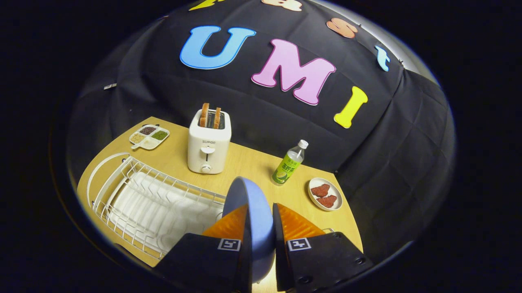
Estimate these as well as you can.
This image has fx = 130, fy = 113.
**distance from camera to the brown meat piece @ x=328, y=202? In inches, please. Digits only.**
18.7

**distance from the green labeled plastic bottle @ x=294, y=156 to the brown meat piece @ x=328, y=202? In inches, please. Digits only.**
11.3

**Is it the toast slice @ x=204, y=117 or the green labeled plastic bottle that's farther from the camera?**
green labeled plastic bottle

